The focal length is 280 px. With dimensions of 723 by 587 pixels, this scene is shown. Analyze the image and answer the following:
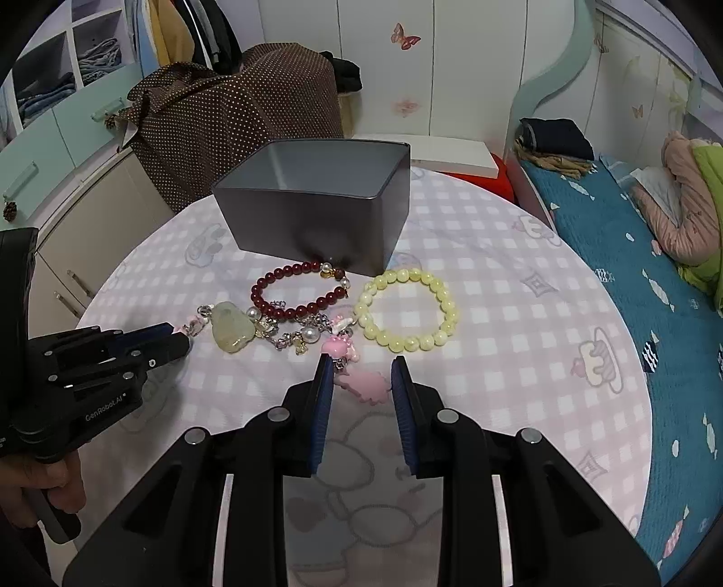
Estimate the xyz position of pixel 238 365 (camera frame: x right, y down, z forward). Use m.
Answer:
(-0.081, 0.047, 0.169)

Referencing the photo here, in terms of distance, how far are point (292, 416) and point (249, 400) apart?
0.313 feet

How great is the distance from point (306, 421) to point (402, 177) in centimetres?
18.1

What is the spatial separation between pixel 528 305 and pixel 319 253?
0.526 feet

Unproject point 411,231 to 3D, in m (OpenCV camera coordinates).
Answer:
(0.043, -0.054, 0.234)

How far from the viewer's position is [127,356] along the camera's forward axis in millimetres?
117

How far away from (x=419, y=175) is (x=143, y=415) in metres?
0.35

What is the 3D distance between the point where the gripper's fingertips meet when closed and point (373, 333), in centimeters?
4.6

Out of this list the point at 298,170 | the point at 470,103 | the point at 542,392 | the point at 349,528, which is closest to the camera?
the point at 349,528

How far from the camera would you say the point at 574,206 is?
69.6cm

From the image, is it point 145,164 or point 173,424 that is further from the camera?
point 145,164

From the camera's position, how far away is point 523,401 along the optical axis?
0.14 meters

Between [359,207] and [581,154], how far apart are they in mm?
1168

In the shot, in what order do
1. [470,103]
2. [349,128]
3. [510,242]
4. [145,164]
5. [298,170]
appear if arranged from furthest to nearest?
1. [349,128]
2. [470,103]
3. [145,164]
4. [298,170]
5. [510,242]

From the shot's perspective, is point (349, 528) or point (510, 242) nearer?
point (349, 528)

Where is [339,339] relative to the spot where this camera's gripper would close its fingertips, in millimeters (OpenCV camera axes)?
(-15, -8, 42)

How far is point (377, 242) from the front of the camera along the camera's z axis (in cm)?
18.2

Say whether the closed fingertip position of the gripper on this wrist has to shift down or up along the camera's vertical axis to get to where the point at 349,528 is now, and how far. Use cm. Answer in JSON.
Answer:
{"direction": "down", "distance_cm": 8.3}

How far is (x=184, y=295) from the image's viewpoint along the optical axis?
21.3 cm

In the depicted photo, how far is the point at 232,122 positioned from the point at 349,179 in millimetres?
458

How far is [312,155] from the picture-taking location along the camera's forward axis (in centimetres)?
23.9

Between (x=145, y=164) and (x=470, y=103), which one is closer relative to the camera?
(x=145, y=164)

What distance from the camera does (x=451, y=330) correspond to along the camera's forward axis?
170mm

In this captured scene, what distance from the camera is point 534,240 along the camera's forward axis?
218 millimetres

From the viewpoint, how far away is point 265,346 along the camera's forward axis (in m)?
0.18

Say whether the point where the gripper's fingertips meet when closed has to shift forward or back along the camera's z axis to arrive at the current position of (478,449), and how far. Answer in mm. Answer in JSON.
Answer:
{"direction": "back", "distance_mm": 73}

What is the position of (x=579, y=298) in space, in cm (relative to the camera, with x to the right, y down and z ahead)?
(17.7, 0.4, 17.6)
